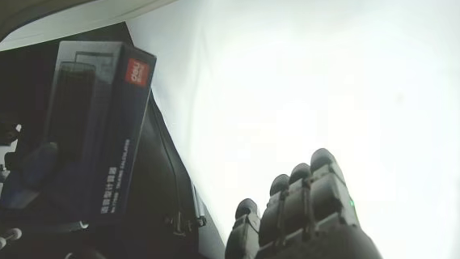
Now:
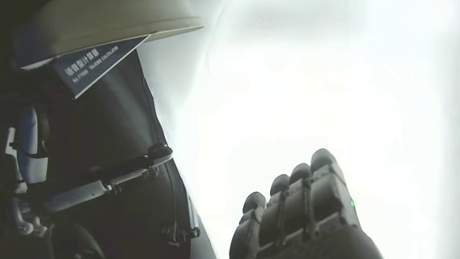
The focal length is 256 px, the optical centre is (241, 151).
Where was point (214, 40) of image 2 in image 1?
[210, 10]
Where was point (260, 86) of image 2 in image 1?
[263, 58]
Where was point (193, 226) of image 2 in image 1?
[199, 215]
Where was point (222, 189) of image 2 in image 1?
[227, 175]
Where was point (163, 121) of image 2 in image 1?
[163, 107]
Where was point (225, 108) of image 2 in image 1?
[225, 87]
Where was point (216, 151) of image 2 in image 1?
[218, 135]
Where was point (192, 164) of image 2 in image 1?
[194, 150]
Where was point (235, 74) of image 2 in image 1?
[235, 47]
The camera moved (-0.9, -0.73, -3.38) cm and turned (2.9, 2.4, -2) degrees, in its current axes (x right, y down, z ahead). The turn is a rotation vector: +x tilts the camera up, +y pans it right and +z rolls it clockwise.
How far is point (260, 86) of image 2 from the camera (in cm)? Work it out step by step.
Match in image 1: (263, 58)
Lens distortion: small
Corrected for the turn = (263, 58) rotated by (-2.9, -2.4, 2) degrees = (255, 73)
Disparity in y = 73 - 86 = -13 px
Pixels from centre = 73 - 151 = -78 px
Depth = (focal length × move down - pixels from centre × move ahead) / disparity = (256 × (-0.73) - (-78) × (-3.38)) / (-13) = (-186.88 - 263.64) / (-13) = -450.52 / (-13) = 34.7 cm
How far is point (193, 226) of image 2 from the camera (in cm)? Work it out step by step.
Match in image 1: (199, 215)
Lens distortion: small
Corrected for the turn = (199, 215) rotated by (-2.9, -2.4, 2) degrees = (185, 228)
Disparity in x = 185 - 193 = -8 px, too small to triangulate
Estimated depth ≈ 50.2 cm
